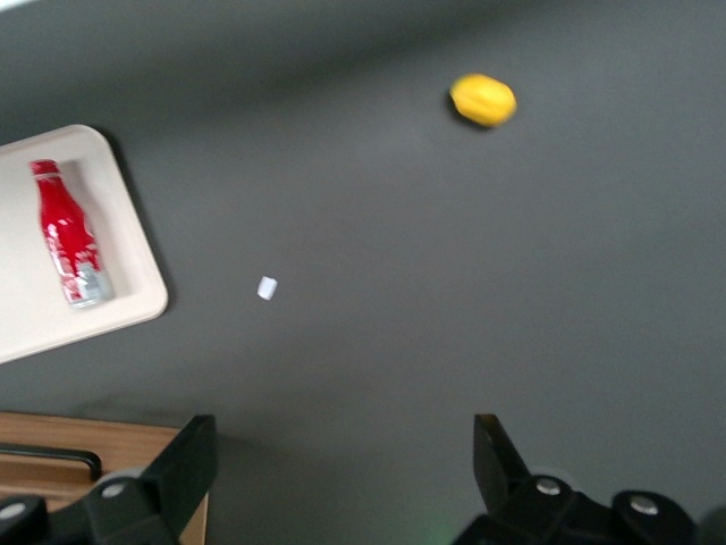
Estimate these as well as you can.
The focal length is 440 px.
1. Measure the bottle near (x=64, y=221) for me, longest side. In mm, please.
My estimate is 191 millimetres.
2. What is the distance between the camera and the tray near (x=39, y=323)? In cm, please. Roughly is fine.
Maybe 61 centimetres.
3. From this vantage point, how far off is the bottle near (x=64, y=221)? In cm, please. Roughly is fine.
Roughly 54 centimetres from the viewpoint.
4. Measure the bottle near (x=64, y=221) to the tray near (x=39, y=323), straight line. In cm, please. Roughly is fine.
It's about 17 centimetres.
